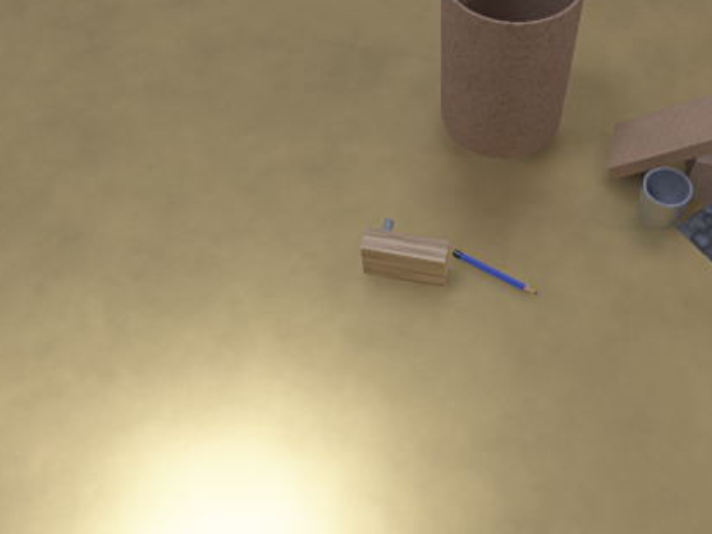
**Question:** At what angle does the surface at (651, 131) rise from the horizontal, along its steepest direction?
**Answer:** 40 deg

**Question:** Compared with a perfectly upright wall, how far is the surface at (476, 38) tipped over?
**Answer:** 0 deg

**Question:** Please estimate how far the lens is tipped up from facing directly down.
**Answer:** 31 deg

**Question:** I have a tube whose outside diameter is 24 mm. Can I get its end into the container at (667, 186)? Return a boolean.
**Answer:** true

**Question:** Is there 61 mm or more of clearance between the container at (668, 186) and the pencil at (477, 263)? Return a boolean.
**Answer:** true

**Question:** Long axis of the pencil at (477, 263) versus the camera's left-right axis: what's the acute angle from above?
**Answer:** 34 deg

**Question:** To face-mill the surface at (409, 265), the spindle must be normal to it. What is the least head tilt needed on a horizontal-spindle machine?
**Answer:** 1 deg

